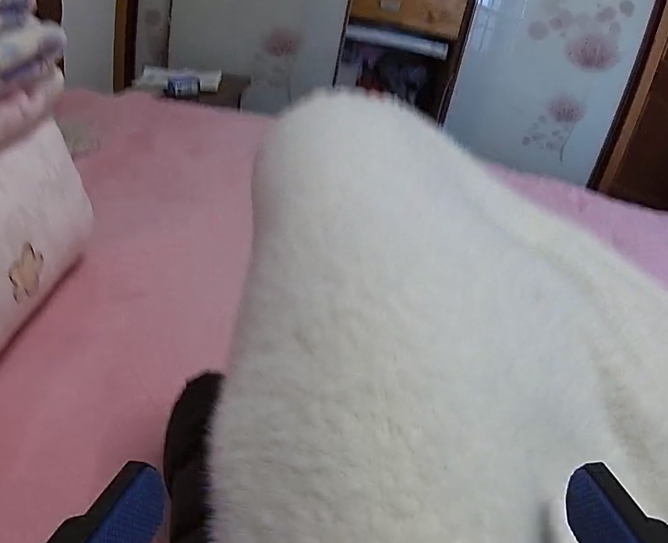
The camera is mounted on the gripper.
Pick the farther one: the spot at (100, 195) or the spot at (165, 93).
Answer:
The spot at (165, 93) lies farther out.
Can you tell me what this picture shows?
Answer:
It shows a fluffy white blanket-like cover raised over a pink-covered bed, with folded bedding at the left, flower-patterned panels and an open shelf behind, and two blue gripper tips at the bottom.
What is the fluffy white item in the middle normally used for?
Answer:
A soft, fleecy cover like this is normally used to keep someone warm.
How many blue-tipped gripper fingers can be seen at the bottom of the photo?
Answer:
Two
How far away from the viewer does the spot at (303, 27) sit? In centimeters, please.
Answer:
163.4 centimetres.
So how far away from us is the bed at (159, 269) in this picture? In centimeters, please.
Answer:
The camera is 67.7 centimetres from the bed at (159, 269).
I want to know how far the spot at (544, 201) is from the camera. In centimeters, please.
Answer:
Its depth is about 109.6 centimetres.
